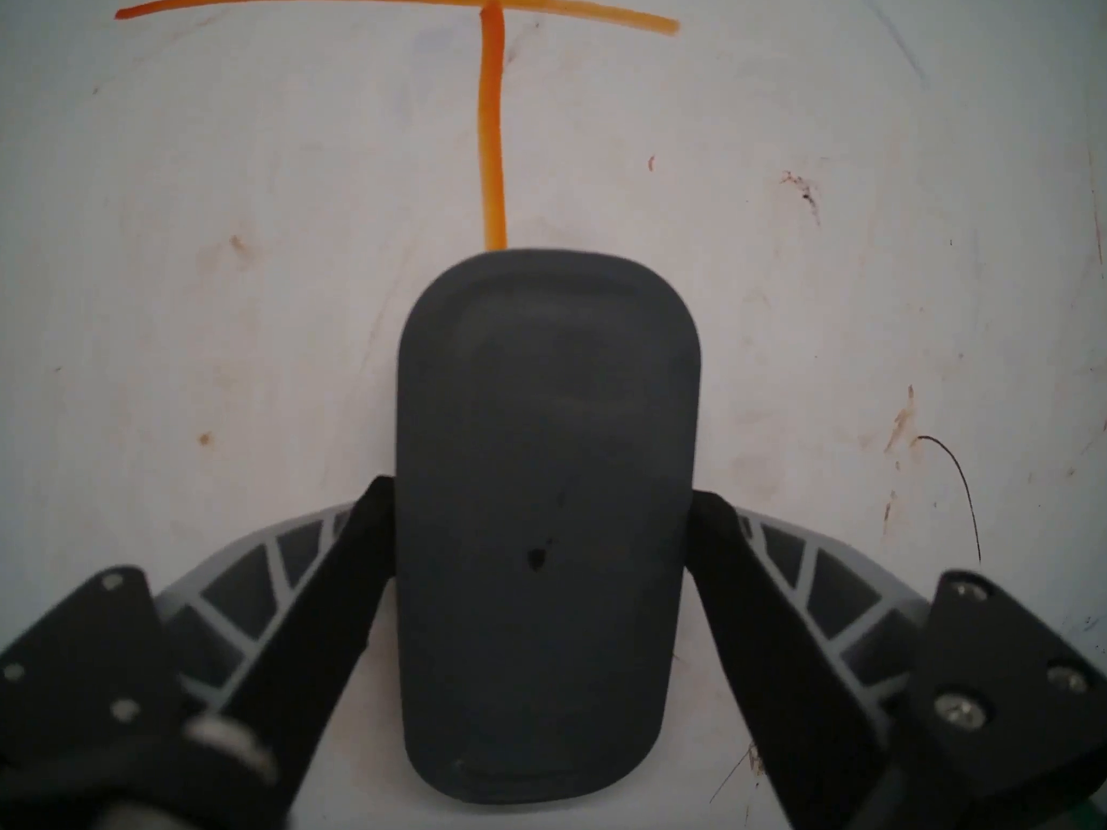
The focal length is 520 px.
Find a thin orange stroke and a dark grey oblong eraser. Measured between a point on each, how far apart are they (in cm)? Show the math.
Thin orange stroke: pixel (492, 16), depth ~ 10.6 cm
Dark grey oblong eraser: pixel (550, 367), depth ~ 9.0 cm
Offset in the image plane ~ 7.7 cm
Depth offset = 10.6 - 9.0 = 1.6 cm
Total distance = sqrt(offset in the image plane**2 + depth offset**2) = sqrt(7.7**2 + 1.6**2) = 7.9 cm
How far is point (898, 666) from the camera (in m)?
0.06
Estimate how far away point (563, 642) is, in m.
0.10
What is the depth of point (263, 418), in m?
0.11
